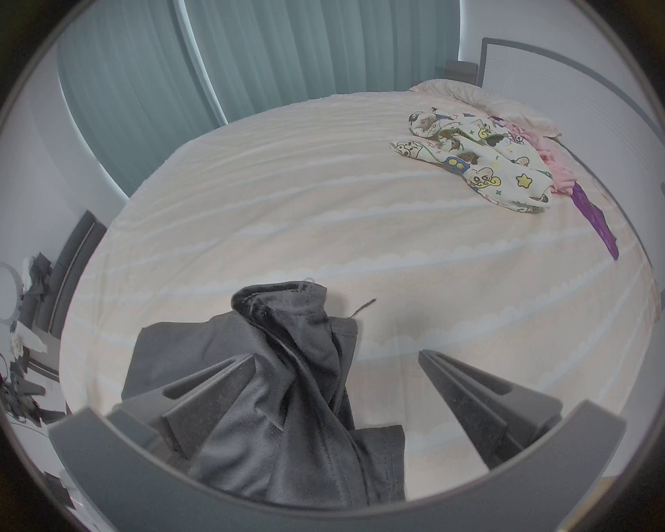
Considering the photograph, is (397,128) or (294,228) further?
(397,128)

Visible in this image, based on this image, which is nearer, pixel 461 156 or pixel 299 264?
pixel 299 264

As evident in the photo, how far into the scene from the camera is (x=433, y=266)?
163 mm

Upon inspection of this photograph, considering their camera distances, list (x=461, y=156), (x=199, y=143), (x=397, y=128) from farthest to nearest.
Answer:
1. (x=199, y=143)
2. (x=397, y=128)
3. (x=461, y=156)

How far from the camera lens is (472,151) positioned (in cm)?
21.5

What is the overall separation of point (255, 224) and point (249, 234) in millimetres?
18

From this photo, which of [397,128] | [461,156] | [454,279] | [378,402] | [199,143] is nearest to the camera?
[378,402]

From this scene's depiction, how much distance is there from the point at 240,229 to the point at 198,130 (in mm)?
1619

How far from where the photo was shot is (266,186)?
281 mm

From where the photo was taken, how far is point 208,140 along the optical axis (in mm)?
662

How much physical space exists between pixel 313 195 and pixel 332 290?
0.485 ft

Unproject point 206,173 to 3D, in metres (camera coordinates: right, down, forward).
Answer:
(-0.341, -0.252, 0.390)

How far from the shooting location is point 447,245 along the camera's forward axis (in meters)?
0.173

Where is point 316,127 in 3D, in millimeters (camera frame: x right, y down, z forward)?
(-43, -390, 426)

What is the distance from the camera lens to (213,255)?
0.214 m

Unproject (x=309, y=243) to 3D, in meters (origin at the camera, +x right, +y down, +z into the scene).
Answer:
(-0.025, -0.026, 0.199)

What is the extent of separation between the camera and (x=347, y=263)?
0.178 m

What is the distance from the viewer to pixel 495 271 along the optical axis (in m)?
0.148

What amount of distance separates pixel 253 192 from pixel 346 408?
1.053 feet

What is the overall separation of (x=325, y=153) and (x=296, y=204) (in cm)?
15.9

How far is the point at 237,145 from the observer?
1.534 feet

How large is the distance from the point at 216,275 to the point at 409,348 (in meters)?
0.220

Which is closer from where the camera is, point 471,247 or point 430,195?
point 471,247
